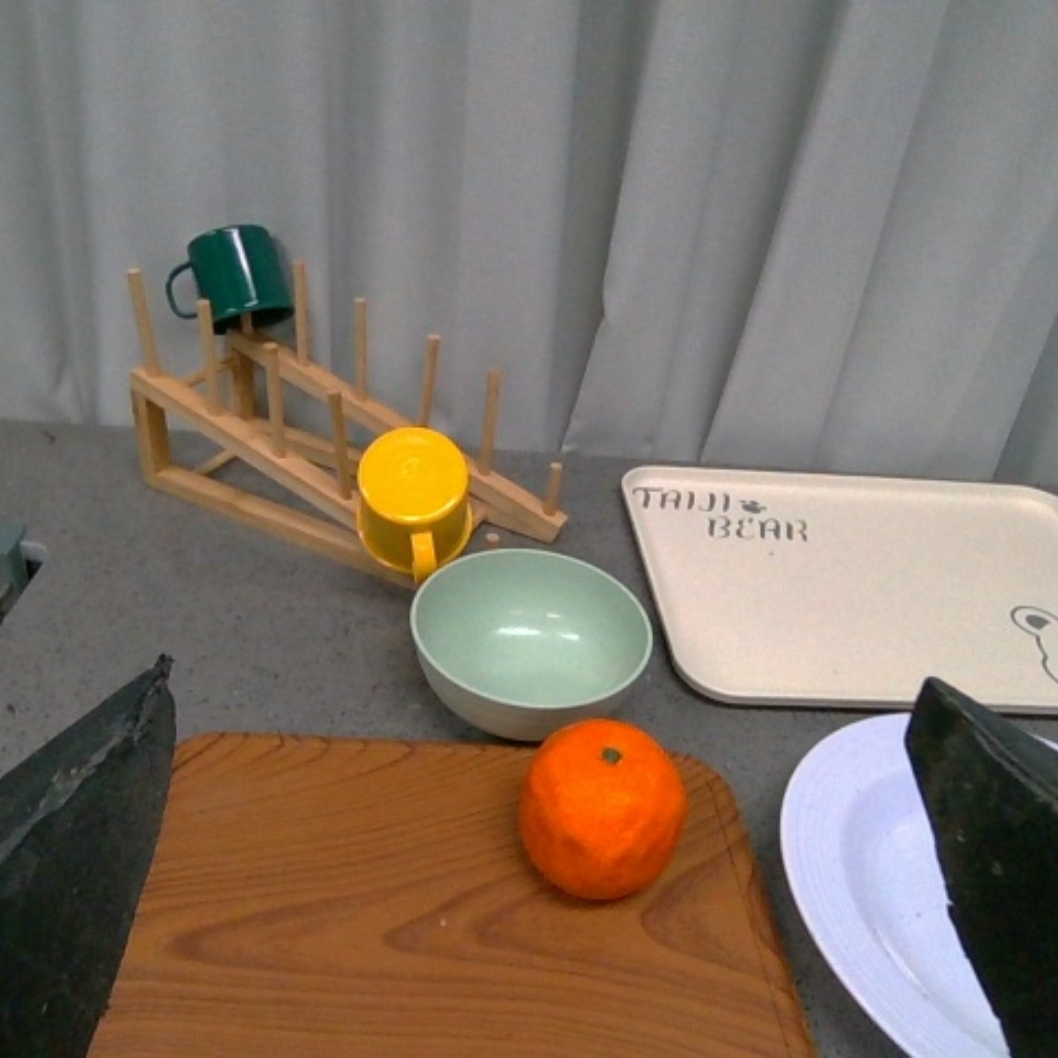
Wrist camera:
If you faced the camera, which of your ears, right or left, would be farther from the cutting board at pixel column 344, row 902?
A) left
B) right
A
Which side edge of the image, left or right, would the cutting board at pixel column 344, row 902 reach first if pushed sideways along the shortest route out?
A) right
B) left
B
